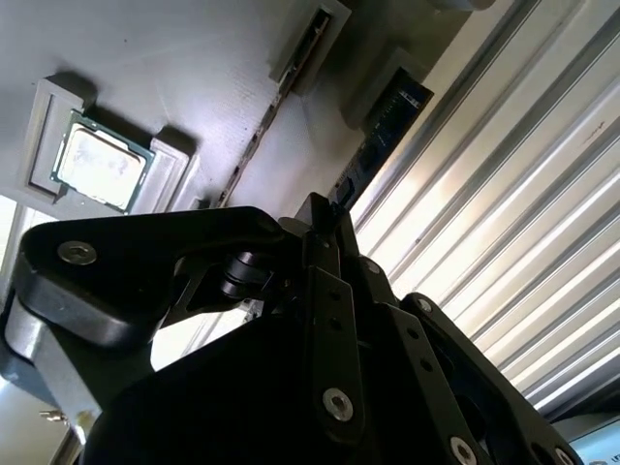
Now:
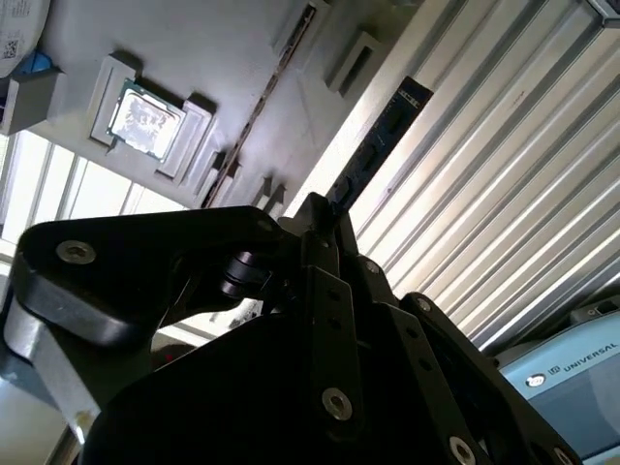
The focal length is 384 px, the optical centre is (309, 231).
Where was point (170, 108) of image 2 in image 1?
[132, 149]
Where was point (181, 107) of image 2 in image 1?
[148, 146]
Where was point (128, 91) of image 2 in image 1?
[75, 126]
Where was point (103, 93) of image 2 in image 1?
[42, 128]
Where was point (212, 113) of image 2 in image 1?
[190, 154]
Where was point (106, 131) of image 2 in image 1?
[50, 176]
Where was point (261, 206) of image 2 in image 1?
hidden
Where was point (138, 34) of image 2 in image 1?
[86, 49]
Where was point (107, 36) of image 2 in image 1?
[43, 52]
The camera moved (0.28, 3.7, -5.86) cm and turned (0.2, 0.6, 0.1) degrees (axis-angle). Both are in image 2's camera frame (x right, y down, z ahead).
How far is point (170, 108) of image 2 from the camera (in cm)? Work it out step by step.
Same point in image 1: (132, 149)
Lens distortion: small
Without the rotation = (132, 149) rotated by (-0.2, -0.6, -0.1) degrees = (127, 150)
Parallax in x = 127 - 170 = -43 px
Pixels from centre = 127 - 309 = -182 px
Depth = (focal length × move right - pixels from centre × move ahead) / parallax = (384 × 0.28 - (-182) × (-5.86)) / (-43) = (107.52 - 1066.52) / (-43) = -959 / (-43) = 22.3 cm
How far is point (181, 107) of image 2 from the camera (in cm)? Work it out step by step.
Same point in image 1: (148, 146)
Lens distortion: small
Without the rotation = (148, 146) rotated by (-0.2, -0.6, -0.1) degrees = (143, 147)
Parallax in y = 147 - 107 = 40 px
Pixels from centre = 147 - 231 = -84 px
Depth = (focal length × move down - pixels from centre × move ahead) / parallax = (384 × 3.7 - (-84) × (-5.86)) / 40 = (1420.8 - 492.24) / 40 = 928.56 / 40 = 23.2 cm
